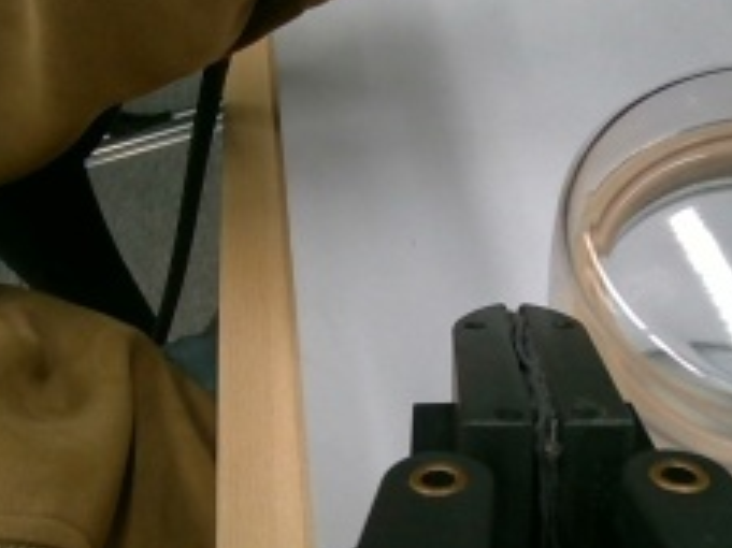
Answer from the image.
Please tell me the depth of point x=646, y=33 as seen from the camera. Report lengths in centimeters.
~28.9 cm
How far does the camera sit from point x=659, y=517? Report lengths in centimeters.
~6.0 cm
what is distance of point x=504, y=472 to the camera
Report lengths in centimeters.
~7.7 cm
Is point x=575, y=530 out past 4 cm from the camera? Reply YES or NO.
YES
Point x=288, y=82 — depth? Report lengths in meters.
~0.335 m
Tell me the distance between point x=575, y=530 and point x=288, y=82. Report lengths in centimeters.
~29.2 cm
